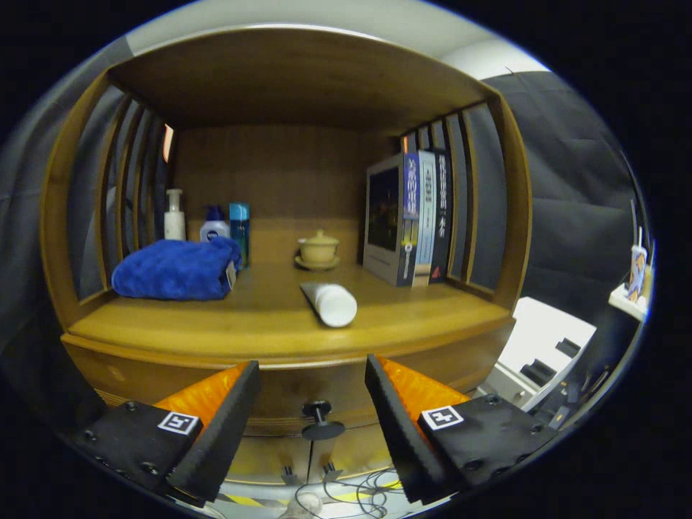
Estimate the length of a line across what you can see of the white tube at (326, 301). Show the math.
Actual size ≈ 3.6 cm
Edge pixels: (315, 309), (345, 289)
Size in the image = √((345 − 315)² + (309 − 289)²) = 36 px
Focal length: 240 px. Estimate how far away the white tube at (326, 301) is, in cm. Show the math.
Distance from the camera = focal length × actual size ÷ size in the image = 240 × 3.6 ÷ 36 = 24.0 cm
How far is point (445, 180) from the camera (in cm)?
33.4
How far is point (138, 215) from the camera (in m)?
0.32
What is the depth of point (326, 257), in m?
0.46
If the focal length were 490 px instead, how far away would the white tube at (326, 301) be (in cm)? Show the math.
Distance from the camera = focal length × actual size ÷ size in the image = 490 × 3.6 ÷ 36 = 49.0 cm
